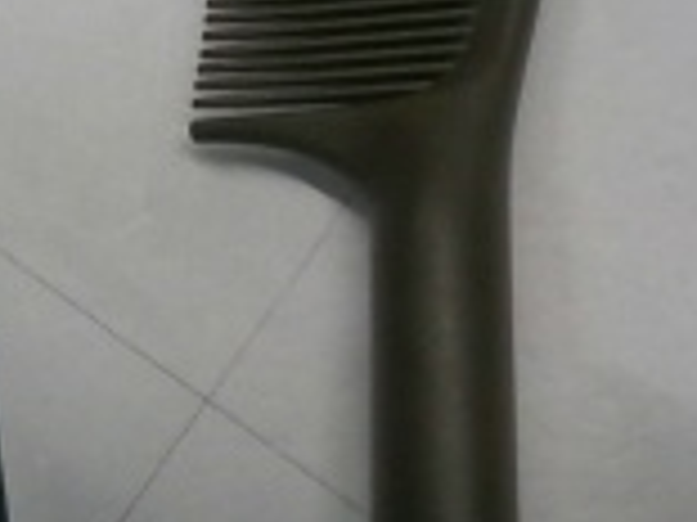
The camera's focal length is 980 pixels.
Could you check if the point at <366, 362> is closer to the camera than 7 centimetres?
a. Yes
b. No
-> b
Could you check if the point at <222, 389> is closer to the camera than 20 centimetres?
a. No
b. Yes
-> b
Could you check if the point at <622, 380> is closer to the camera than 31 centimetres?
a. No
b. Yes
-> b
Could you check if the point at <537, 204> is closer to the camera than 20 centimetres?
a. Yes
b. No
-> a
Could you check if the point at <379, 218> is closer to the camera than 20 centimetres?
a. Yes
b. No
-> a
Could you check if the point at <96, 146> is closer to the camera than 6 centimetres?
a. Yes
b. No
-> b
